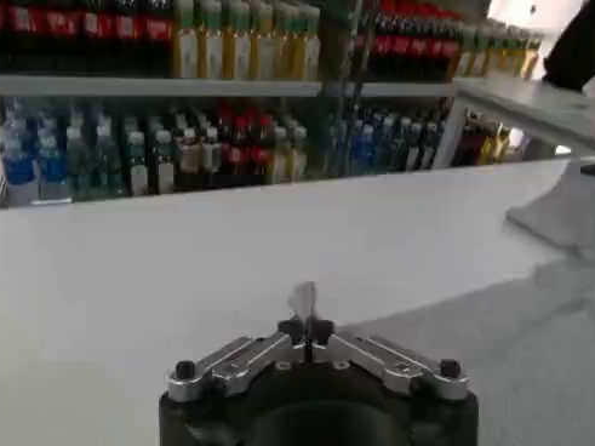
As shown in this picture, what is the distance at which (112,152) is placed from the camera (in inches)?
41.64

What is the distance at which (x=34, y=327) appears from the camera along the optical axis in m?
0.239

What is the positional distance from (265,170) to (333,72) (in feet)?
1.194

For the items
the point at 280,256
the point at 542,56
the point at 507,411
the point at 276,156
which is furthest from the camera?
the point at 542,56

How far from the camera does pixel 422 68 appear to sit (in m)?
1.402

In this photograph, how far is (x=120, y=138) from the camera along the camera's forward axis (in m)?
1.105

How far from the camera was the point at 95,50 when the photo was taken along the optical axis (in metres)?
0.954

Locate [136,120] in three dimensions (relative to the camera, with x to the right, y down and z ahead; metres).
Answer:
(-0.477, -0.302, 1.165)

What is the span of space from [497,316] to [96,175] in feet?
3.458

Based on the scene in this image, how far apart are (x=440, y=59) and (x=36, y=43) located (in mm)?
1222

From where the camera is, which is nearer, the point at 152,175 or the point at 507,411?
the point at 507,411

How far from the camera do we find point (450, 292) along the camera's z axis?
0.325 m

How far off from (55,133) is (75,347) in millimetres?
1001

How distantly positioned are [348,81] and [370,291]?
979 millimetres

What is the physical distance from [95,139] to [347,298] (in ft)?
3.220

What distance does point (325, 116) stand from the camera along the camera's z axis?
4.213 ft

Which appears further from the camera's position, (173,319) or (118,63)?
(118,63)

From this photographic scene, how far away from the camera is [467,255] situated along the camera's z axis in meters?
0.377

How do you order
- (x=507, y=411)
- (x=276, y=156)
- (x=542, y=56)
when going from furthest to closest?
(x=542, y=56), (x=276, y=156), (x=507, y=411)

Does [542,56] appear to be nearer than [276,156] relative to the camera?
No

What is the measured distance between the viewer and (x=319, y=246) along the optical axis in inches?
14.00

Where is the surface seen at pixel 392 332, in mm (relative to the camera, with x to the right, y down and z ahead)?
(65, 76, 278)

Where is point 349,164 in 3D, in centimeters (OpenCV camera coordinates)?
(18.4, -20.8, 143.7)
